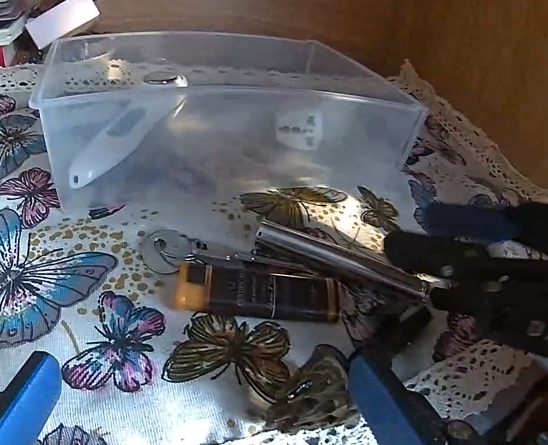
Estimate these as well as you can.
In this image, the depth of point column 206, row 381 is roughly 5 in.
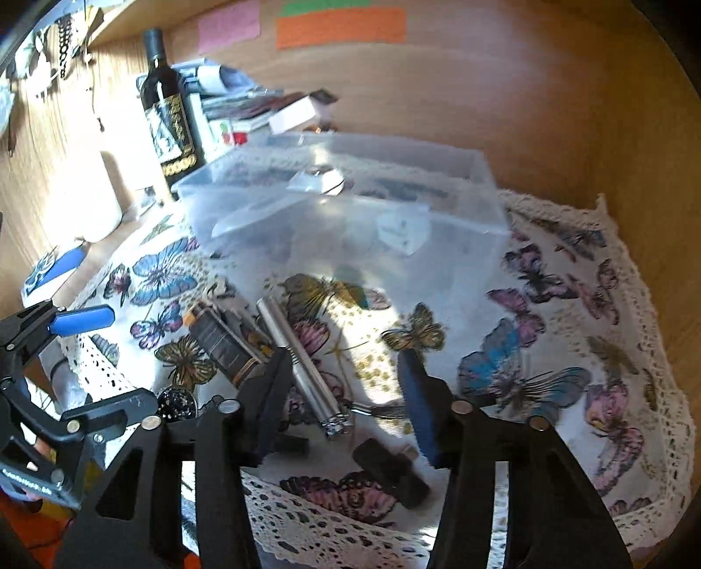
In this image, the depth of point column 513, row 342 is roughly 6 in.
